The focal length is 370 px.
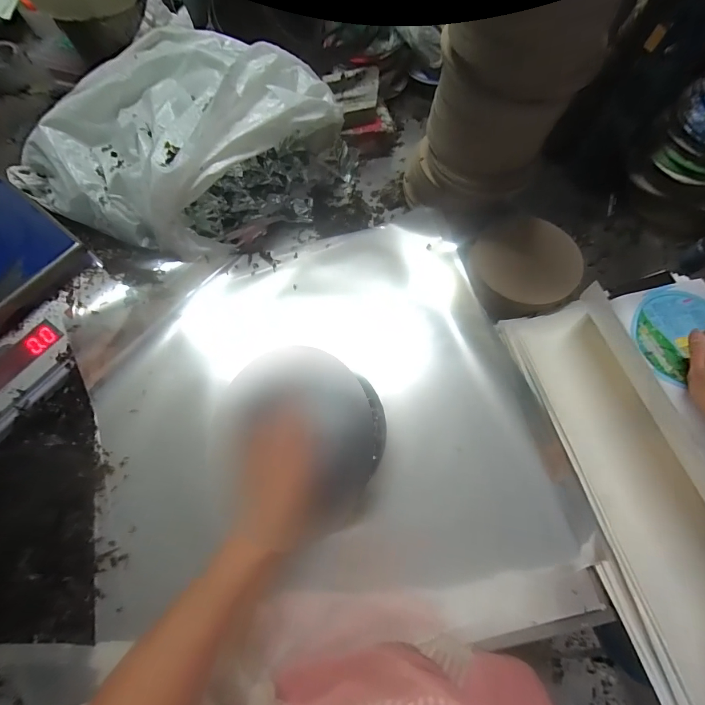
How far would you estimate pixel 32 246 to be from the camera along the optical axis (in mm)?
519

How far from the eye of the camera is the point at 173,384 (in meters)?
0.531

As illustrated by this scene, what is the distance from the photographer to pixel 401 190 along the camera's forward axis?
65.0 centimetres

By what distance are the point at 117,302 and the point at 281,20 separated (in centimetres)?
52.0

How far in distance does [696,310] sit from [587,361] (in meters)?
0.192

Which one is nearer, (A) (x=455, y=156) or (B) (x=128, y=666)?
(B) (x=128, y=666)

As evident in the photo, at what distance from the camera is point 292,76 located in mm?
528

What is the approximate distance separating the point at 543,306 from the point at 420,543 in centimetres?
36.6

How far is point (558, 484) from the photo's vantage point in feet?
1.522

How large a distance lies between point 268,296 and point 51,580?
44.7cm

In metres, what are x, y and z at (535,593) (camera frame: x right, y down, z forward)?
(0.215, 0.283, 0.438)

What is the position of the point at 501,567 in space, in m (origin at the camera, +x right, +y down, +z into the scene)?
(0.183, 0.265, 0.459)

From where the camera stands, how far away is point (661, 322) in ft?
1.712

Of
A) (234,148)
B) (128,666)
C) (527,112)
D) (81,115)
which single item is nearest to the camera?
(128,666)

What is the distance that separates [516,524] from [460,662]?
0.162 meters

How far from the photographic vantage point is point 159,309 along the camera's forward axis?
0.531 meters

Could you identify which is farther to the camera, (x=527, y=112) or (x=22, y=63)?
(x=22, y=63)

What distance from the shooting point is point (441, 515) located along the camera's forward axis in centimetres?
48.5

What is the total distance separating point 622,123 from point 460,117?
0.307 meters

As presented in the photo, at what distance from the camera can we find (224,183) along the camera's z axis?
56.9cm

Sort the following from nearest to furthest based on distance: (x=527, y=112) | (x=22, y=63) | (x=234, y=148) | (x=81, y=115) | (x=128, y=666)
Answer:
(x=128, y=666) < (x=527, y=112) < (x=234, y=148) < (x=81, y=115) < (x=22, y=63)

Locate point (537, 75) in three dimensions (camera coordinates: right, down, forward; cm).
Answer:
(20.3, -30.4, 40.5)

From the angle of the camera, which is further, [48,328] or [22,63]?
[22,63]
